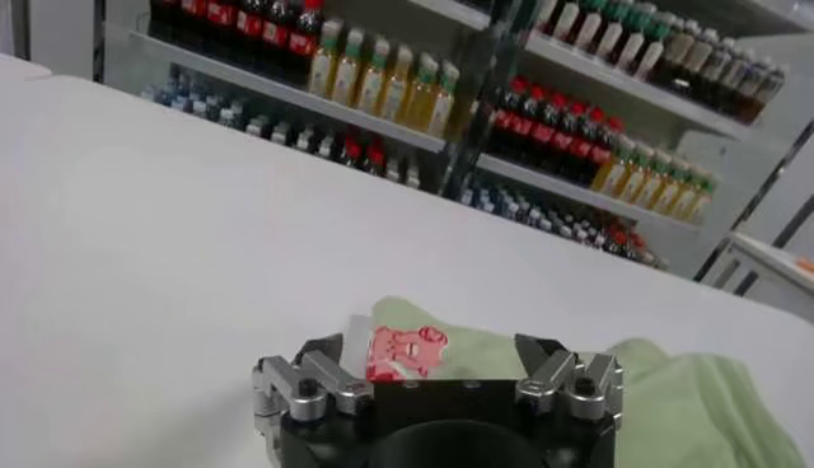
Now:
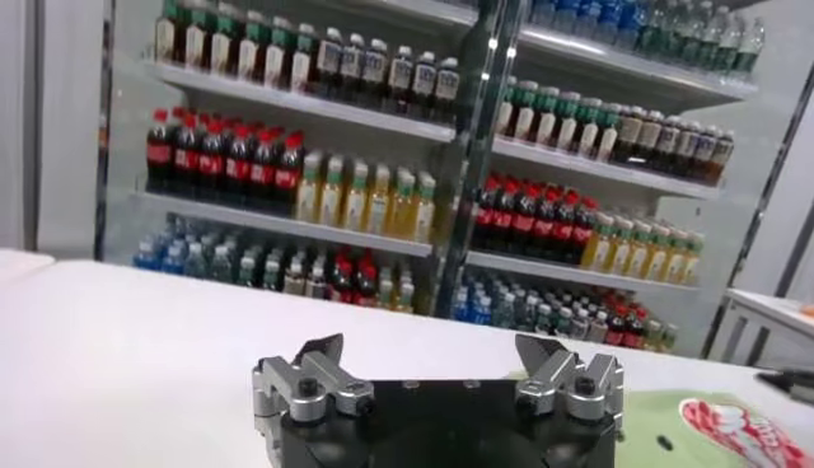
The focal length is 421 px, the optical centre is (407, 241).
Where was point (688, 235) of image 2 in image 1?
[706, 174]
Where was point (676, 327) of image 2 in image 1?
[668, 262]
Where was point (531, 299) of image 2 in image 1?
[533, 213]
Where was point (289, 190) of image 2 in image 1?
[303, 57]
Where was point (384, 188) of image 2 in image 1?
[404, 72]
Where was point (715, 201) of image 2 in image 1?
[743, 143]
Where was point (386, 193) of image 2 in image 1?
[405, 78]
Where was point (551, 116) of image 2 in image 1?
[597, 17]
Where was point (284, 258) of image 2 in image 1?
[291, 133]
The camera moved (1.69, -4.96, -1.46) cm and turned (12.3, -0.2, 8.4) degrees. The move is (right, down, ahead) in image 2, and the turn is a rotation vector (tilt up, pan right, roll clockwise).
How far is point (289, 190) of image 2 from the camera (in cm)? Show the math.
Same point in image 1: (303, 57)
Lens distortion: small
With the camera's turn undone = (303, 57) rotated by (-12.3, 0.2, -8.4) degrees = (293, 172)
Shift in y = 172 - 190 = -18 px
Pixels from centre = 172 - 241 = -69 px
Depth = (focal length × move down - pixels from centre × move ahead) / shift = (421 × (-4.96) - (-69) × (-1.46)) / (-18) = (-2088.16 - 100.74) / (-18) = -2188.9 / (-18) = 121.6 cm
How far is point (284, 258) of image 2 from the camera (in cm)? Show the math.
Same point in image 1: (291, 133)
Lens distortion: small
With the camera's turn undone = (291, 133) rotated by (-12.3, 0.2, -8.4) degrees = (288, 243)
Shift in y = 243 - 258 = -15 px
Pixels from centre = 243 - 241 = 2 px
Depth = (focal length × move down - pixels from centre × move ahead) / shift = (421 × (-4.96) - 2 × (-1.46)) / (-15) = (-2088.16 - (-2.92)) / (-15) = -2085.24 / (-15) = 139.0 cm
